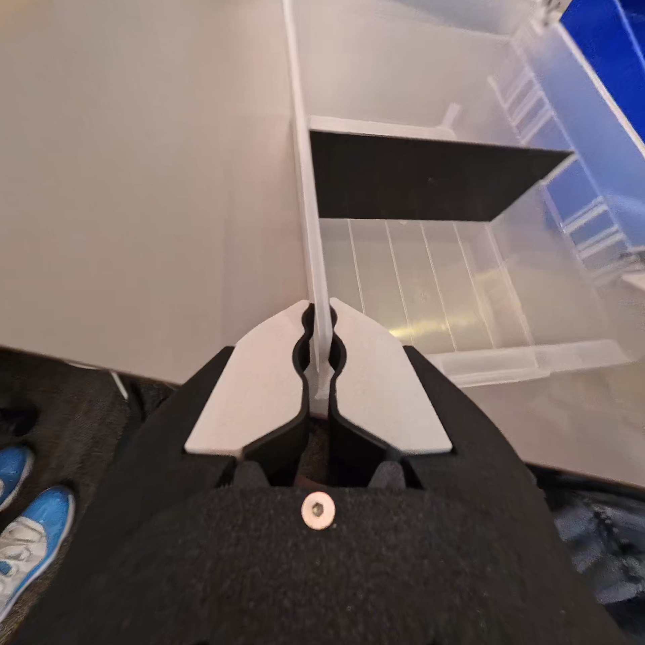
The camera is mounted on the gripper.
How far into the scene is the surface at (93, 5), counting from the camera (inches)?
Maybe 11.1 inches.
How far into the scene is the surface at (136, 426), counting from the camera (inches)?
Maybe 29.6 inches.
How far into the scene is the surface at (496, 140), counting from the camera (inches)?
Maybe 10.0 inches.
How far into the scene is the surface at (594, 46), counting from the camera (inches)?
Maybe 10.3 inches.
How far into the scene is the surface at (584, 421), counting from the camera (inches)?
Maybe 8.2 inches.
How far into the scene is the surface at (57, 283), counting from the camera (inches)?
Maybe 7.2 inches.
